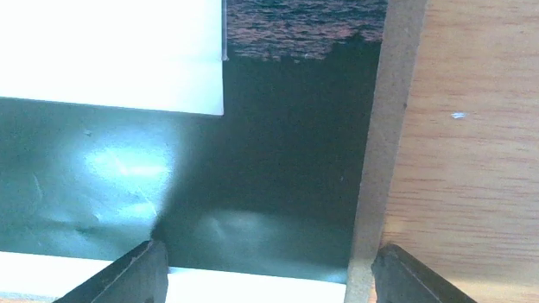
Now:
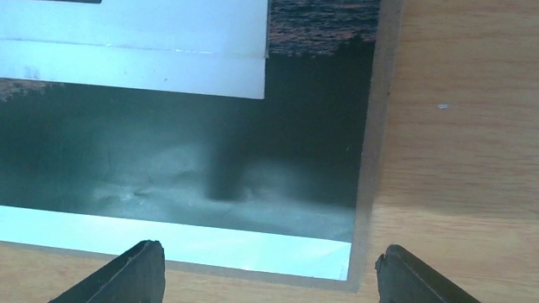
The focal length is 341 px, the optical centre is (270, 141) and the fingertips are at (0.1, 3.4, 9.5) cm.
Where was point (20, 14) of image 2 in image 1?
out of view
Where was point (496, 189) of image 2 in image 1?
[520, 217]
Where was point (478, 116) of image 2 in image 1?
[507, 129]
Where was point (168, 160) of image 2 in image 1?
[112, 187]
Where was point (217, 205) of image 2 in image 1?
[179, 241]
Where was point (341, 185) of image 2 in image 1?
[333, 219]
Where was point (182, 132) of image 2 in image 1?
[126, 154]
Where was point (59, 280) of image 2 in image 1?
out of view
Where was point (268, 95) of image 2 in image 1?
[232, 110]
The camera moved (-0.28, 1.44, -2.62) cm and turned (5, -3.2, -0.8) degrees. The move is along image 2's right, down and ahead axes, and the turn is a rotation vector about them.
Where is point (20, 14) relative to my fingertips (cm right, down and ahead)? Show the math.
Same point in image 1: out of view, so can't triangulate
Depth by eye ≈ 11.2 cm
Right of the camera ≈ -8.3 cm
Down from the camera ≈ -4.3 cm
From the fingertips = (right, down, depth) − fingertips = (-8.3, -4.3, 11.2) − (0.1, 3.4, 9.5) = (-8.4, -7.7, 1.7) cm
Would the fingertips close on that exact spot? no
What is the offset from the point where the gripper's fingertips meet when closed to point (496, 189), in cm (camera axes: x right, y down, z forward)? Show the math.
Same point in image 1: (520, 217)
Lens distortion: small
Corrected for the turn = (520, 217) rotated by (-5, 3.2, 0.8) degrees = (556, 257)
Shift in y = 257 − 189 = 68 px
Pixels from centre = 257 − 141 = 116 px
Depth = (focal length × move down − pixels from centre × move ahead) ÷ shift = (341 × 1.44 − 116 × (-2.62)) ÷ 68 = (491.04 − (-303.92)) ÷ 68 = 794.96 ÷ 68 = 11.7 cm
Right of the camera ≈ 7.9 cm
Down from the camera ≈ 1.7 cm
From the fingertips = (right, down, depth) − fingertips = (7.9, 1.7, 11.7) − (0.1, 3.4, 9.5) = (7.8, -1.7, 2.2) cm
Would the fingertips close on that exact spot? no
